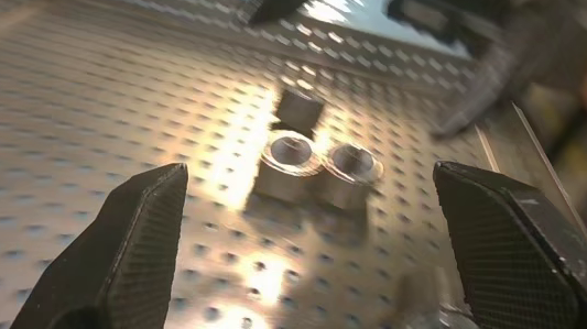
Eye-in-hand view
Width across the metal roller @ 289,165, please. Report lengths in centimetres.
Approx. 3.2 centimetres.
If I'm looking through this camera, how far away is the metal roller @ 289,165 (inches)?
Approx. 9.6 inches.
